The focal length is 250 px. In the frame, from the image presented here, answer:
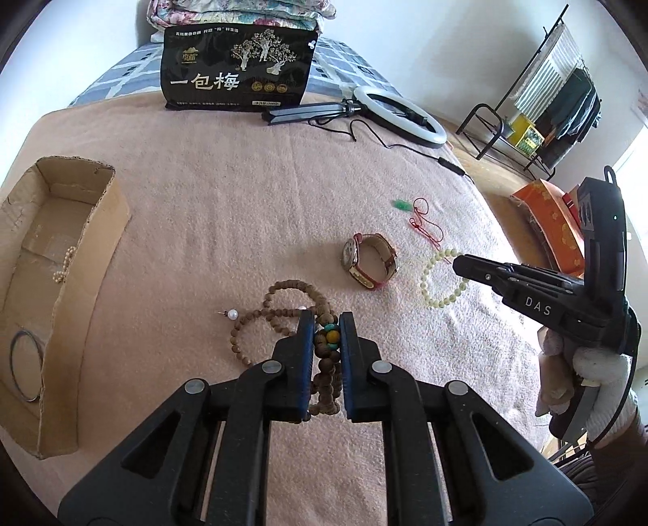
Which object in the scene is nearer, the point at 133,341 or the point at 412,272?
the point at 133,341

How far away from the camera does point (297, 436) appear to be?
0.515ft

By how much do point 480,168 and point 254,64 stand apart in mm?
1688

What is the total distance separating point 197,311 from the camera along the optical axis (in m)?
0.18

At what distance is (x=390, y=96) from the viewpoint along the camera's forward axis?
1.904ft

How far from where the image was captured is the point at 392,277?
26.5 cm

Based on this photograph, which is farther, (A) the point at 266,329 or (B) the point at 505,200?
(B) the point at 505,200

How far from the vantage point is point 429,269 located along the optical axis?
0.29m

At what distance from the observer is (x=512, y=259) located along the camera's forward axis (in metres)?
0.38

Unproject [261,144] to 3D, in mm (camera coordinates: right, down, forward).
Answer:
(-88, -153, 314)

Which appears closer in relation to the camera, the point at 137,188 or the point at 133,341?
the point at 133,341

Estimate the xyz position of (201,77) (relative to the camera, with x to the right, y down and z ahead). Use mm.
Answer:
(-186, -268, 273)

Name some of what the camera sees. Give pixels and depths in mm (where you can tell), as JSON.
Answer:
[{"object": "cardboard box", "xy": [61, 259]}, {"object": "pearl earring", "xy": [231, 314], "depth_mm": 188}, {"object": "wooden bead necklace", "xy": [280, 312]}]

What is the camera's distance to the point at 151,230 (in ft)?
0.67

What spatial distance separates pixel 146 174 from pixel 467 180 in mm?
591

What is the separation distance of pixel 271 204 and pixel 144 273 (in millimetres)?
151

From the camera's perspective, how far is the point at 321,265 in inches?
9.68

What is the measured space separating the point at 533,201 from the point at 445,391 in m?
1.80
